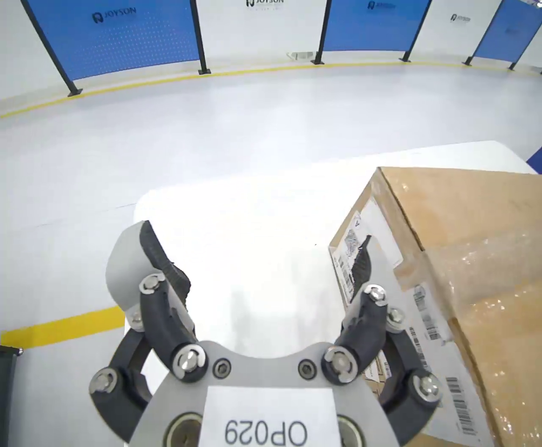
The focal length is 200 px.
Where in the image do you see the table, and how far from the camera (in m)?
(237, 212), 0.362 m

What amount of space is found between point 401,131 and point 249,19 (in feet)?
6.406

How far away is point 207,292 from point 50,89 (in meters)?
3.115

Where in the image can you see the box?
[465, 254]

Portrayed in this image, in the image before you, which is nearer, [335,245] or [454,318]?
[454,318]

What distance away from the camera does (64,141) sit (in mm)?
1487

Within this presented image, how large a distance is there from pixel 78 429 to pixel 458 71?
5.416m

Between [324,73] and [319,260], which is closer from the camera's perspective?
[319,260]

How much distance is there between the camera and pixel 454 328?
12.3cm

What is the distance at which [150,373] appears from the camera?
9.06 inches

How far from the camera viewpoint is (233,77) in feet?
7.212

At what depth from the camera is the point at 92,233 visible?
105.1 cm

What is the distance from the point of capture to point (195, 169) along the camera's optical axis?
1.341 metres

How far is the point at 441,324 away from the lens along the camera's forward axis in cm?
13.0

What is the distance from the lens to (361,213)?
0.230 meters

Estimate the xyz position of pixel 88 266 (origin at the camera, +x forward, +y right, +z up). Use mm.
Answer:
(956, -862, -183)

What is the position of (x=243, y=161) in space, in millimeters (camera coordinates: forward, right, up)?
(1399, -135, 469)

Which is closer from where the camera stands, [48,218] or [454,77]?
[48,218]

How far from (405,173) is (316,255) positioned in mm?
171
